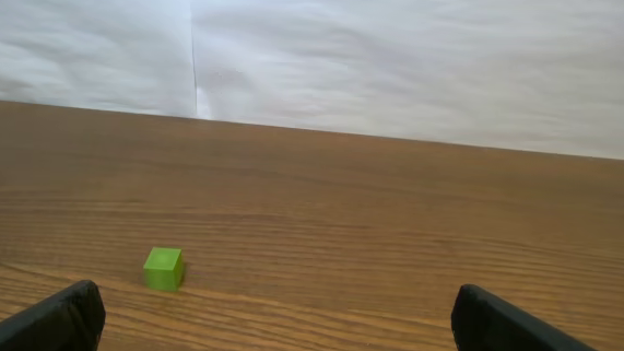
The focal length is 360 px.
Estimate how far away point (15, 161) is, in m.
0.492
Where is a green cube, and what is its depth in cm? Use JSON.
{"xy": [164, 269], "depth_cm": 30.5}
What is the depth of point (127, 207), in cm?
41.9
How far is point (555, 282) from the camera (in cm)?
35.2
